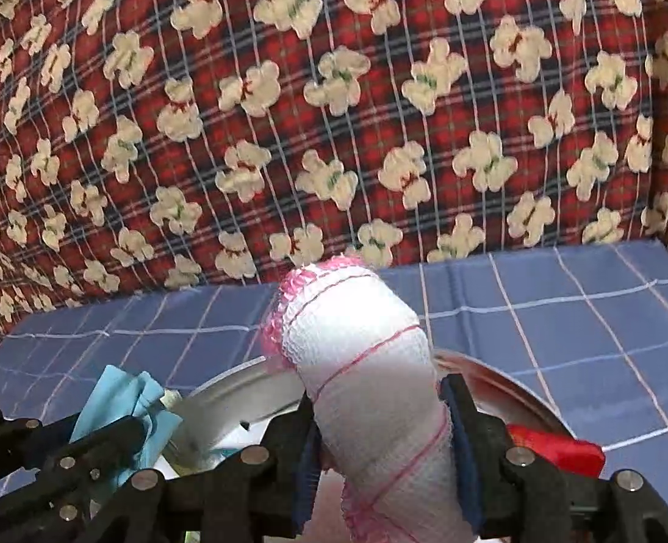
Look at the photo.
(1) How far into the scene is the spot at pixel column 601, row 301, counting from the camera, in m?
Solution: 0.322 m
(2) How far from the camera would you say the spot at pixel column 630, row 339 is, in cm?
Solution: 26.6 cm
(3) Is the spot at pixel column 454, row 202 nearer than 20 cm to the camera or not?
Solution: nope
